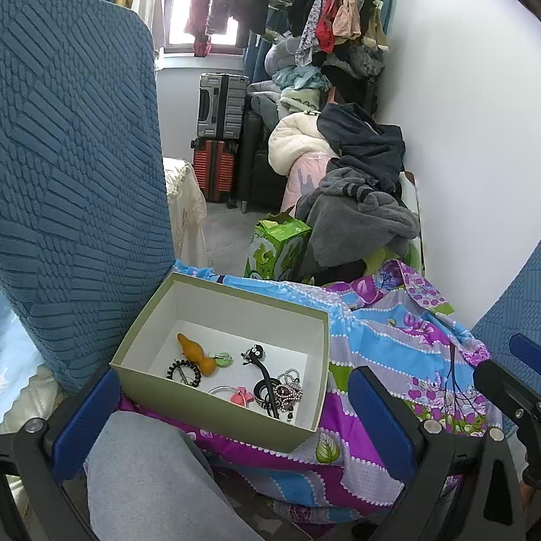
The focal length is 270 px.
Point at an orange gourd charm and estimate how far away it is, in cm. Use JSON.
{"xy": [196, 353], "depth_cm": 40.3}
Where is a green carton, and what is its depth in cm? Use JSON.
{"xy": [276, 251], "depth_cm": 83.8}
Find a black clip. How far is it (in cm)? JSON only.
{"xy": [264, 378], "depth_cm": 38.8}
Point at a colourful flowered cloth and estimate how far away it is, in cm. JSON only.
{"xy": [404, 353], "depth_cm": 45.7}
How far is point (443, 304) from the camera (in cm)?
57.8
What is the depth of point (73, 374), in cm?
24.2
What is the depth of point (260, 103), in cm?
121.4
